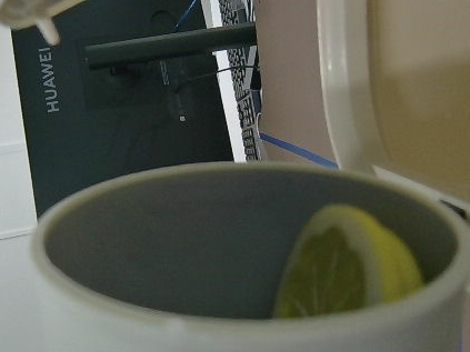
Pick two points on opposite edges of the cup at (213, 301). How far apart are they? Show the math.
Real size ≈ 7.3 cm
Opposite edges: (43, 301), (462, 301)
Size in pixels = 462 - 43 = 419 px
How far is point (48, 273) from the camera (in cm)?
9.0
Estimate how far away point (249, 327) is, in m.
0.07
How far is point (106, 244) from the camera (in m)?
0.13
